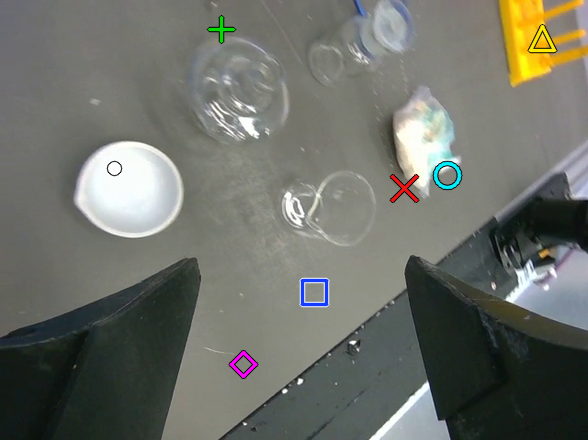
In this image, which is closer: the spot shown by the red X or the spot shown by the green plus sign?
The spot shown by the green plus sign is nearer.

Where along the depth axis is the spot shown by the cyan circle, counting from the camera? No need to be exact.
Roughly 432mm.

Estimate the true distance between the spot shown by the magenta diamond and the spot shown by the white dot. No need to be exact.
Straight line: 194mm.

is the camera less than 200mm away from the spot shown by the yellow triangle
no

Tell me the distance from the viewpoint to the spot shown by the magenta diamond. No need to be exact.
Its depth is about 315mm.

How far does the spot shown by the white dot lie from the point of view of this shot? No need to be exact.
It's roughly 240mm from the lens.

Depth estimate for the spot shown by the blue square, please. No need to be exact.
I'd estimate 347mm.

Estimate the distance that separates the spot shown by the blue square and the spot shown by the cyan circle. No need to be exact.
It comes to 224mm.

